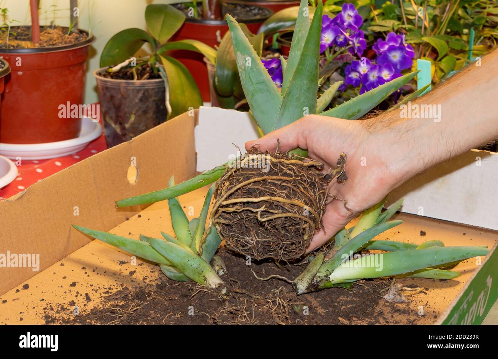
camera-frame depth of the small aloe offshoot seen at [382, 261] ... 0.771 metres
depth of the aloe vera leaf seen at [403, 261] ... 0.767 metres
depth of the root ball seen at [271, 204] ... 0.710 metres
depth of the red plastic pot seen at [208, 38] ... 1.185 metres
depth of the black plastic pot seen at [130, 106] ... 1.075 metres
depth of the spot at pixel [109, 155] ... 0.902 metres
